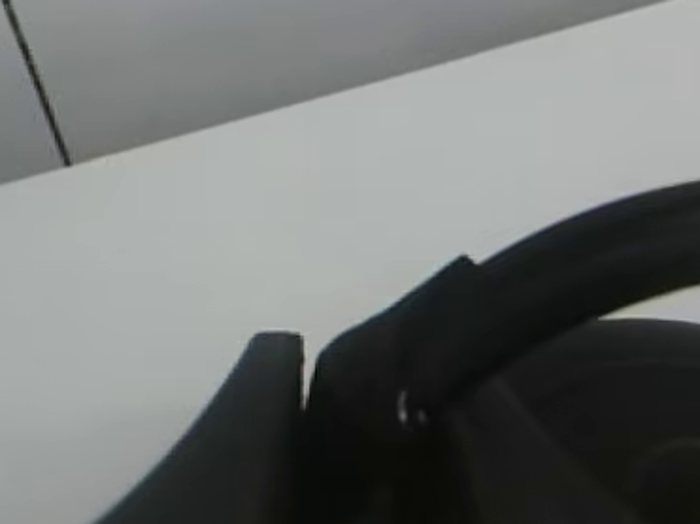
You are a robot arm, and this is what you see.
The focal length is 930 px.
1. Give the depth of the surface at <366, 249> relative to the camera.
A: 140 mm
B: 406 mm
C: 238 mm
B
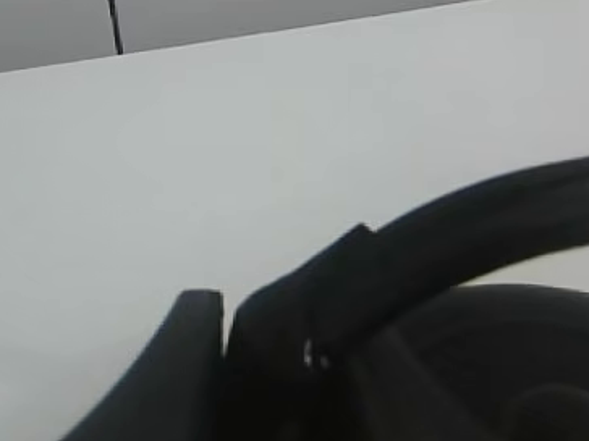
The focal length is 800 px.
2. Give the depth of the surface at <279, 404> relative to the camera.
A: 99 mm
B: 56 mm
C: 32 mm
A
